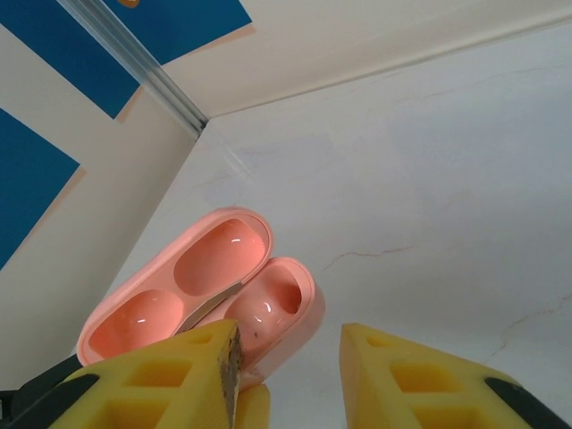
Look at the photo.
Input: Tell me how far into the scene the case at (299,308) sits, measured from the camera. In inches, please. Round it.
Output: Around 4 in
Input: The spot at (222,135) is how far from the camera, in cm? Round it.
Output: Around 67 cm
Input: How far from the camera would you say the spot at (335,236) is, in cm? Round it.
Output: Around 38 cm
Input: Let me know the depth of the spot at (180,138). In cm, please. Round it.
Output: Around 77 cm
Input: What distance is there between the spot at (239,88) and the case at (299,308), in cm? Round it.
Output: Around 64 cm
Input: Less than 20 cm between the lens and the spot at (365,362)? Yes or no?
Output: Yes
